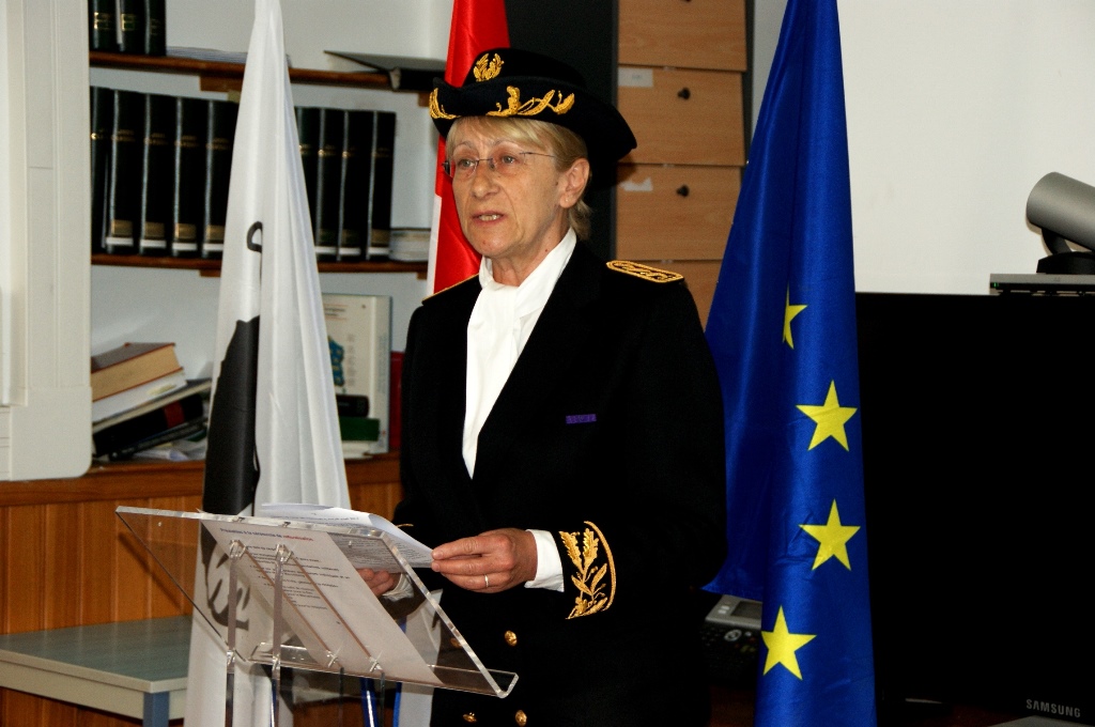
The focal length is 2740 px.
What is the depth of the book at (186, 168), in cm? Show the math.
Edges: (192, 98), (186, 256)
Actual size ≈ 30.0 cm
Size in pixels = sqrt((192 - 186)^2 + (256 - 98)^2) = 158 px
Depth = focal length * actual size / size in pixels = 2740 * 30.0 / 158 = 520.3 cm
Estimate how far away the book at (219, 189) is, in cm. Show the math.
Edges: (222, 101), (214, 258)
Actual size ≈ 30.0 cm
Size in pixels = sqrt((222 - 214)^2 + (258 - 101)^2) = 157 px
Depth = focal length * actual size / size in pixels = 2740 * 30.0 / 157 = 523.6 cm
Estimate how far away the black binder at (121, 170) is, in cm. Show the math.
Edges: (128, 91), (120, 252)
Actual size ≈ 29.7 cm
Size in pixels = sqrt((128 - 120)^2 + (252 - 91)^2) = 161 px
Depth = focal length * actual size / size in pixels = 2740 * 29.7 / 161 = 505.5 cm
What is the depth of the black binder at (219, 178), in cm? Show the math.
Edges: (223, 101), (214, 258)
Actual size ≈ 30.1 cm
Size in pixels = sqrt((223 - 214)^2 + (258 - 101)^2) = 157 px
Depth = focal length * actual size / size in pixels = 2740 * 30.1 / 157 = 525.3 cm
